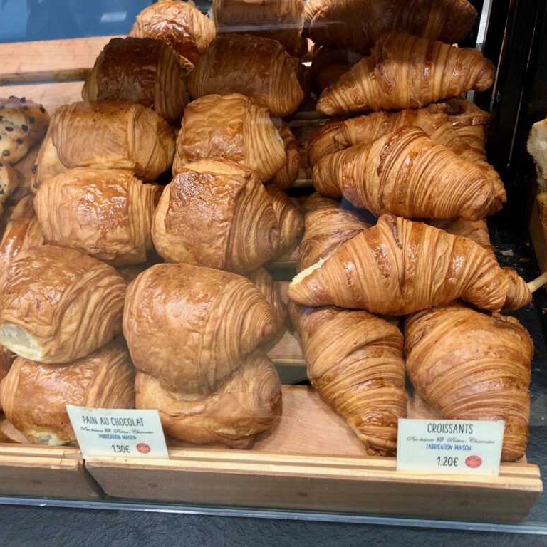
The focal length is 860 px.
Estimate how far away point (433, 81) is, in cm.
73.5
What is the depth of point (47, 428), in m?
0.665
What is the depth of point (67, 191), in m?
0.689
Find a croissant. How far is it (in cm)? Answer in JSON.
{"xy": [402, 271], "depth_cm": 62.1}
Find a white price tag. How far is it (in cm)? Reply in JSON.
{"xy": [450, 446], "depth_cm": 60.3}
